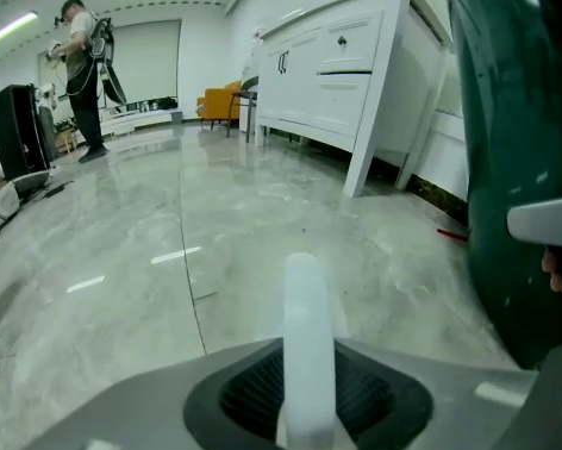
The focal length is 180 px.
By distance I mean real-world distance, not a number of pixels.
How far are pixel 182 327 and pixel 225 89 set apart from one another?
8.567ft

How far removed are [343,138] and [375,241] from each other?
1.342 feet

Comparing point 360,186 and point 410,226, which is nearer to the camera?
point 410,226

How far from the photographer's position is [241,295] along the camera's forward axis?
26.3cm

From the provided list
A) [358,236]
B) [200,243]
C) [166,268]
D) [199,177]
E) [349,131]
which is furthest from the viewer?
[199,177]

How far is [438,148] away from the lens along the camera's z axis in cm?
62.6

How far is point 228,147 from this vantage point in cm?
121.5

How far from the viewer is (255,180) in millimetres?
679

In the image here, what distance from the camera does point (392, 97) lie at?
1.579 feet

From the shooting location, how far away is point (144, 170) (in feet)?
2.534

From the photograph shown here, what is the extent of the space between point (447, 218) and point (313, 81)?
0.823 m

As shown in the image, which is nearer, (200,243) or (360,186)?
(200,243)

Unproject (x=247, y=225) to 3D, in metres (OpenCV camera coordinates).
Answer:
(-0.080, 0.001, 0.425)

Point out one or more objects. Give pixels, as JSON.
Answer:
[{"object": "white cabinet", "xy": [339, 56]}, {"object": "bathtub wall", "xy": [529, 145]}, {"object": "handle", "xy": [306, 342]}]

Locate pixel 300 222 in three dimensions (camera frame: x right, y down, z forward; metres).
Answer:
(0.049, -0.008, 0.454)

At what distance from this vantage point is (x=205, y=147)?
1.217 metres

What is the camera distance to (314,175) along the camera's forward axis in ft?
2.622

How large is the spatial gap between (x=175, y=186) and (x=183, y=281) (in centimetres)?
45.6
